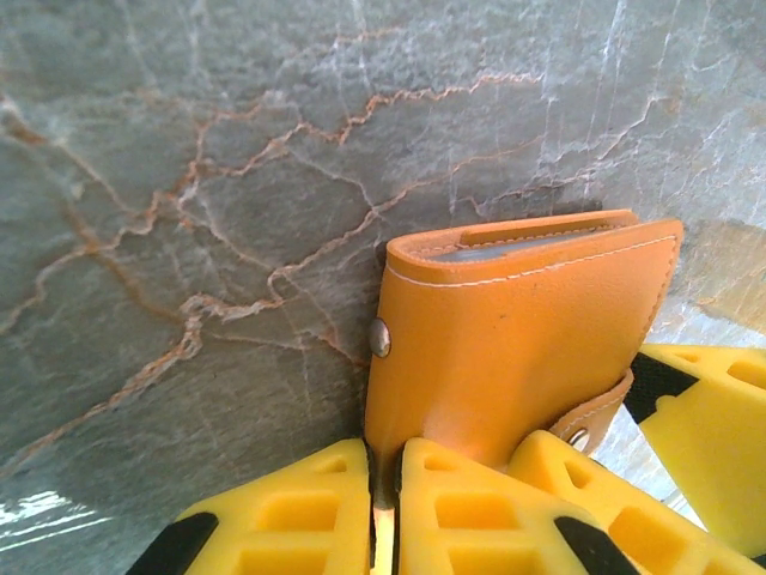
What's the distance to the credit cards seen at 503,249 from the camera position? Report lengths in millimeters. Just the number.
78

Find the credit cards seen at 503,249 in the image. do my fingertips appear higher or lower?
lower

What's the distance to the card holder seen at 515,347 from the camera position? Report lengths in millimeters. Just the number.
84

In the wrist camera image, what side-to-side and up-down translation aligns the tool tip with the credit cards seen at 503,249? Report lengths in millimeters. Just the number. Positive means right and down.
[20, -44]

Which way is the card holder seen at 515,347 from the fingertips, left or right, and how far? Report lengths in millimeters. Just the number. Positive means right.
23

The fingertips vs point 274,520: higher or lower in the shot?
higher

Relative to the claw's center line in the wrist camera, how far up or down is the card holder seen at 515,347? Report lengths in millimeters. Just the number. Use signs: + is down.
-26

